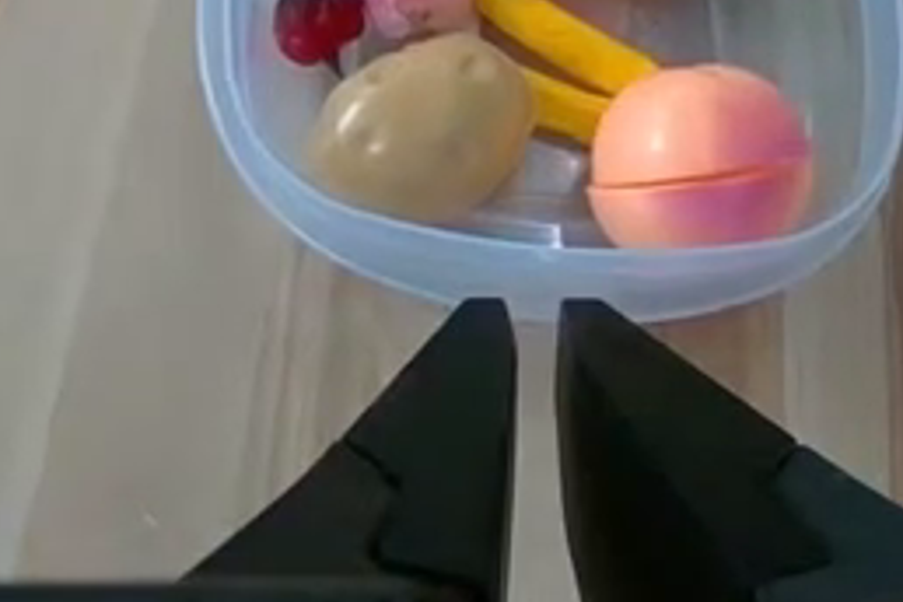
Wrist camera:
**Is the 21 mm opening of the gripper too small for the pink-orange fruit at (705, 152)? Format: JSON**
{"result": true}

**For the pink-orange fruit at (705, 152) to end up horizontally centred in the image, which way sideways does it need to move? Format: JSON**
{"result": "left"}

**The tan potato is fixed in place; which horizontal direction should the pink-orange fruit at (705, 152) be shifted to reach it? Format: JSON**
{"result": "left"}

